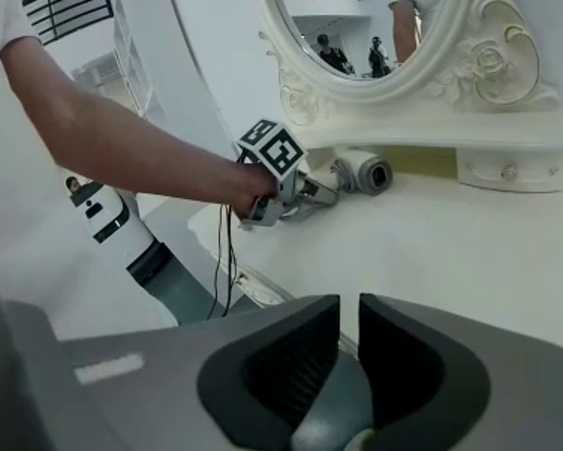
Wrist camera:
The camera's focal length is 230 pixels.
sensor-to-point (265, 279) distance ... 370 millimetres
distance between point (372, 108) and point (409, 111) ... 93 millimetres
point (216, 69) observed depth ... 929 millimetres
which farther point (372, 108) vs point (457, 17) ... Point (372, 108)
point (169, 51) distance from point (457, 17) ... 1275 millimetres
